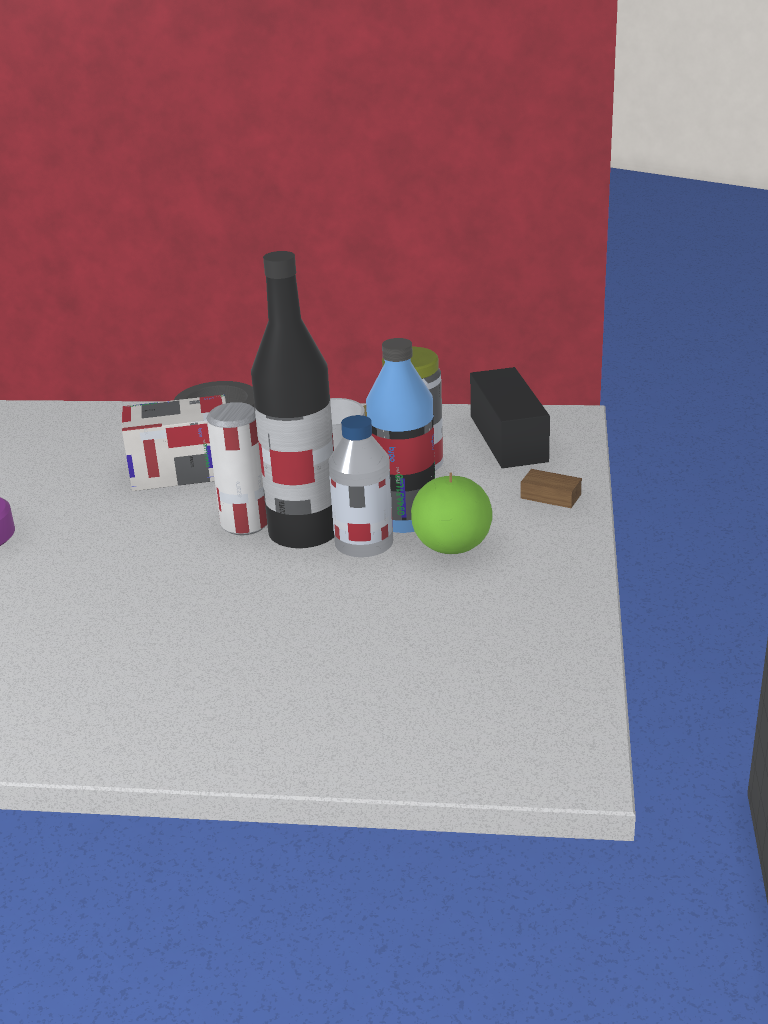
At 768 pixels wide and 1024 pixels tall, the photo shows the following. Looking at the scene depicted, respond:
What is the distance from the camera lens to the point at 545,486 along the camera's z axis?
136.1 cm

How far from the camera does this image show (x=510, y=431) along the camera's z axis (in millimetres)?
1420

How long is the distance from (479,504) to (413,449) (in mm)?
90

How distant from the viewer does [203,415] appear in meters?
1.421

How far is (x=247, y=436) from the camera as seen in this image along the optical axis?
128.5 centimetres

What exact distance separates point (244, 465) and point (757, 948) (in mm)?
933

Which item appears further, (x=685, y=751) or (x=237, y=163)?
(x=685, y=751)

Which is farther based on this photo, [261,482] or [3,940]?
[3,940]

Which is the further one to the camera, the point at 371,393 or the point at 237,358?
the point at 237,358

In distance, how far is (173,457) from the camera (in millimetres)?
1424

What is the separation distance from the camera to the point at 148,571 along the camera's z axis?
129.0 centimetres

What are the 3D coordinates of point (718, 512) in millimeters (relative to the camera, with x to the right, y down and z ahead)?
(678, 1, 2571)

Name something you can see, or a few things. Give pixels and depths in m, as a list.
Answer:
- block (550,488): 1.359 m

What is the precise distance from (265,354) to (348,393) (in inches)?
30.35

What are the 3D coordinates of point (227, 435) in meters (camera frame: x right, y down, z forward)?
(-0.158, -0.077, 1.279)

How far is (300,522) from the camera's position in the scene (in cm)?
129.9

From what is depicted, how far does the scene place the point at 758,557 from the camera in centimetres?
242.1

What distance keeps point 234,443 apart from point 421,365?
0.747 ft
